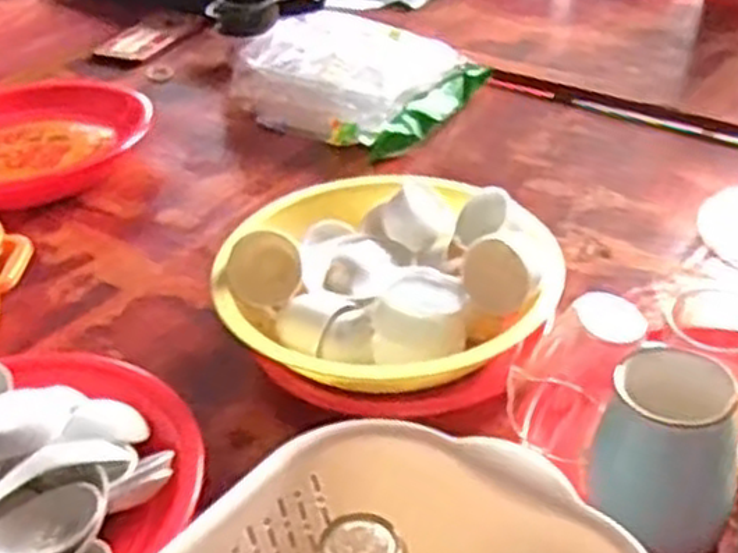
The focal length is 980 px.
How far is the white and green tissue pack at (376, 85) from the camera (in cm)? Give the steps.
Edge pixels: (240, 47), (458, 111)
Physical size ≈ 25.0 cm
Size in pixels = √((458 - 240)² + (111 - 47)²) = 227 px
Distance from the camera = focal length · physical size / size in pixels = 980 · 25.0 / 227 = 107.9 cm
